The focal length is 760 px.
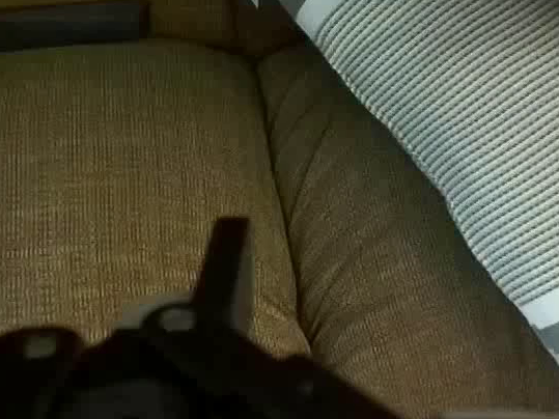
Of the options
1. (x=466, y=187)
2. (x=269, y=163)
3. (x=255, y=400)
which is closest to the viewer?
(x=255, y=400)

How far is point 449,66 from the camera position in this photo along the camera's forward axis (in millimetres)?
607

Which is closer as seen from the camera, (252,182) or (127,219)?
(127,219)

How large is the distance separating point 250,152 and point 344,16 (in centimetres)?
17.4

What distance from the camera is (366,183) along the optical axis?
0.734 metres

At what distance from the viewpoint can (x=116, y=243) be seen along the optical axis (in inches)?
25.53

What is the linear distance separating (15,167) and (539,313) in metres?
0.458

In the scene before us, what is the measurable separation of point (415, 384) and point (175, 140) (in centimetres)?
30.9

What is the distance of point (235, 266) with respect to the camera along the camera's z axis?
135 mm

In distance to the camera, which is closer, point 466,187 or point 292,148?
point 466,187

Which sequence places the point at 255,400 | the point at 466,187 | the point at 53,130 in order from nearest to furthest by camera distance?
1. the point at 255,400
2. the point at 466,187
3. the point at 53,130

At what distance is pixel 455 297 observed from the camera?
2.188ft

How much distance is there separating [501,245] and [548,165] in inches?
2.88

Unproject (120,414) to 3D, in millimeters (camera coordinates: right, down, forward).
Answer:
(-23, 30, 116)

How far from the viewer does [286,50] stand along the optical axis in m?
0.834

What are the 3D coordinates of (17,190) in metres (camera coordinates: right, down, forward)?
(-0.225, -0.017, 0.663)

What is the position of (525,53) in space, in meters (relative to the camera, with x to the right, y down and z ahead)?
(0.192, -0.122, 0.582)

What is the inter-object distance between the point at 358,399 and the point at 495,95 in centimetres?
53.3

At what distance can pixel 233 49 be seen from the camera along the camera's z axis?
83.9 cm

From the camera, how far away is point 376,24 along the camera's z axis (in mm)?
645

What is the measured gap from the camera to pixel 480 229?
1.999 ft

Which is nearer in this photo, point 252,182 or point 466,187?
point 466,187

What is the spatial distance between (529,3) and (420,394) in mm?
333
